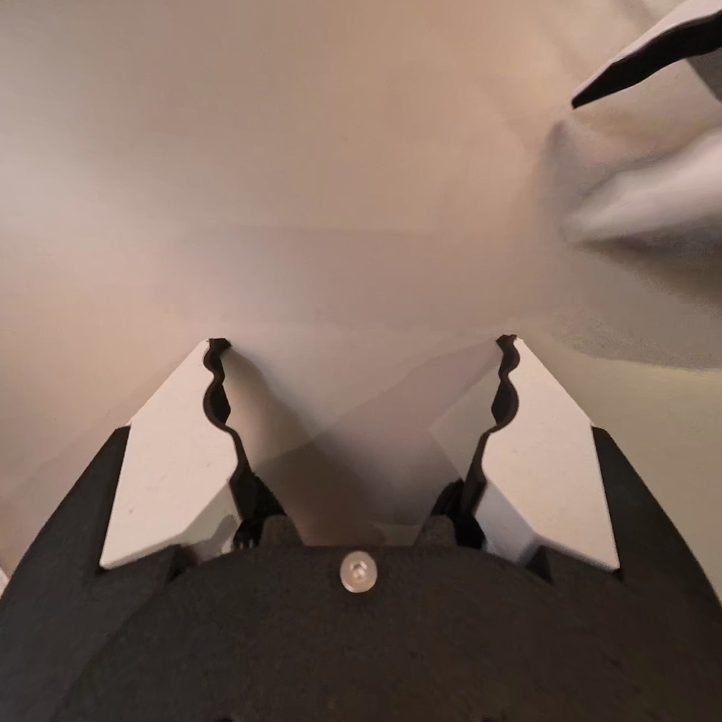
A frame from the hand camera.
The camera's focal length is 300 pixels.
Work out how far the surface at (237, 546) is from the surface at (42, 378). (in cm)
12.2cm
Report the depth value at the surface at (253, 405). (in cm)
14.1cm
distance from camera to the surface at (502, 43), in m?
0.171m
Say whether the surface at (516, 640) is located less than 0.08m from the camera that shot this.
Yes
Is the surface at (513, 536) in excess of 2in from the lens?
Yes
